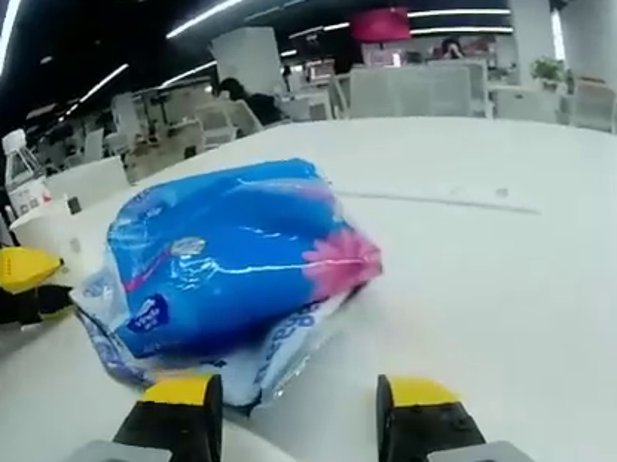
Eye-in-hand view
The spot at pixel (x=390, y=207) and the white table at (x=561, y=278) differ in depth, and the closer of them is the white table at (x=561, y=278).
Comparing the spot at pixel (x=411, y=275) with the spot at pixel (x=213, y=334), the nearer to the camera is the spot at pixel (x=213, y=334).
Relative to the camera, the flat wipes pack at (x=280, y=346) sits at a depth of 5.0 inches.
The spot at pixel (x=321, y=285) has a depth from the camera of 5.7 inches.
From the white table at (x=561, y=278) to the flat wipes pack at (x=280, y=346) it is 7.3 inches.
distance from the spot at pixel (x=390, y=207) to the blue packet at (x=228, y=263) is roughly 8.1 inches
Measured in 3D, the distance from the spot at pixel (x=411, y=275) to the spot at pixel (x=308, y=112) is 125.2 inches.
